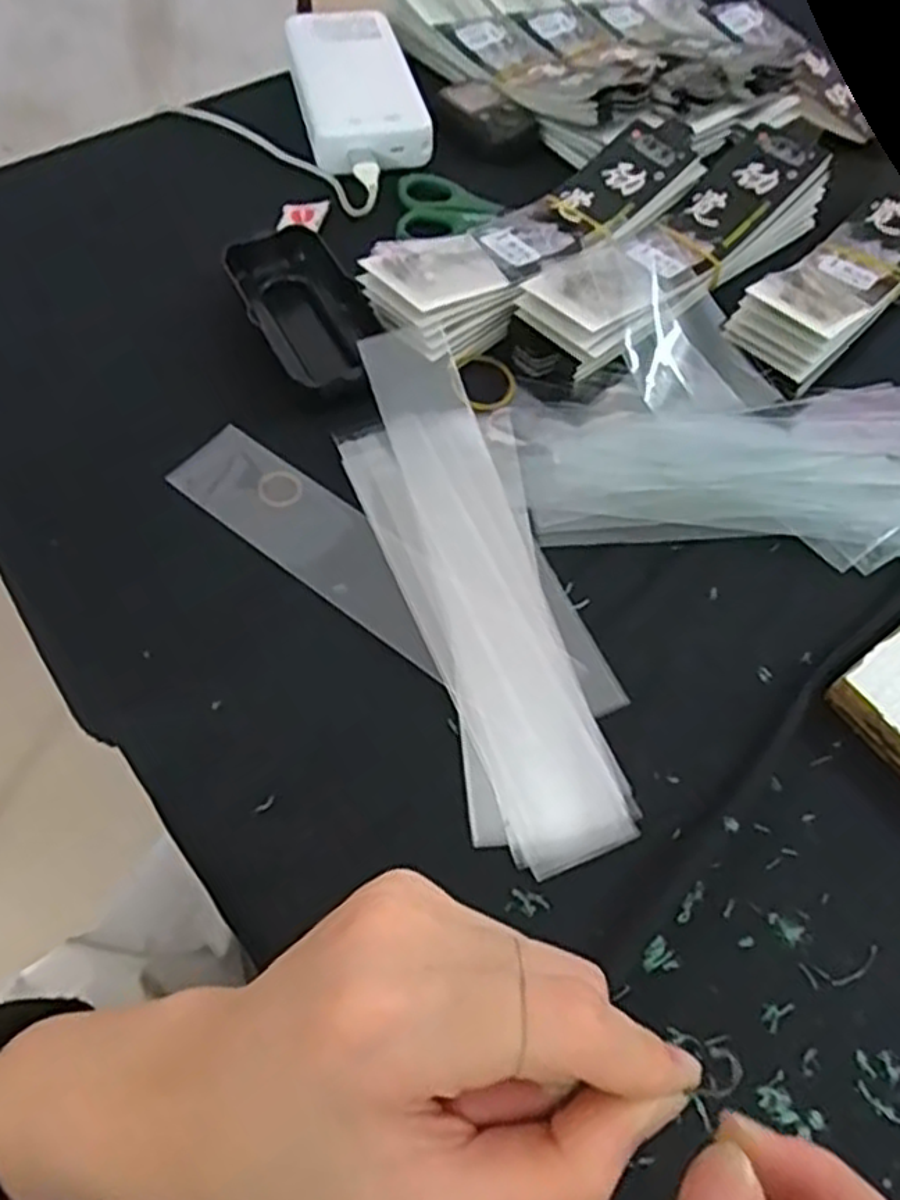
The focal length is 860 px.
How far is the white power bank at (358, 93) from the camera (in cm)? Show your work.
Opposite edges: (343, 12), (384, 171)
Real size ~ 9.9 cm
Size in pixels = sqrt((384 - 343)**2 + (171 - 12)**2) = 164 px
Depth = focal length * real size / size in pixels = 860 * 9.9 / 164 = 51.9 cm
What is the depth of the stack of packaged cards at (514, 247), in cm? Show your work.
Opposite edges: (379, 321), (703, 165)
Real size ~ 18.8 cm
Size in pixels = sqrt((703 - 379)**2 + (321 - 165)**2) = 360 px
Depth = focal length * real size / size in pixels = 860 * 18.8 / 360 = 44.9 cm
